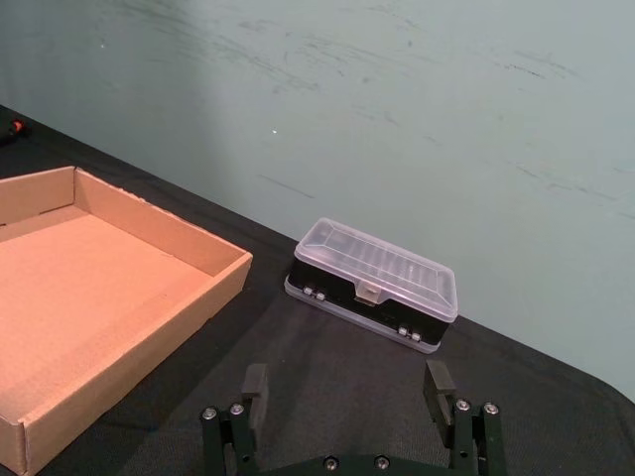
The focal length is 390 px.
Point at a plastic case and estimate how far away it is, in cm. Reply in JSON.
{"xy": [377, 265], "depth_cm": 36.9}
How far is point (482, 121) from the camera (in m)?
0.58
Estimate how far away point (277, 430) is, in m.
0.24
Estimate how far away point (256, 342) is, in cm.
30.0
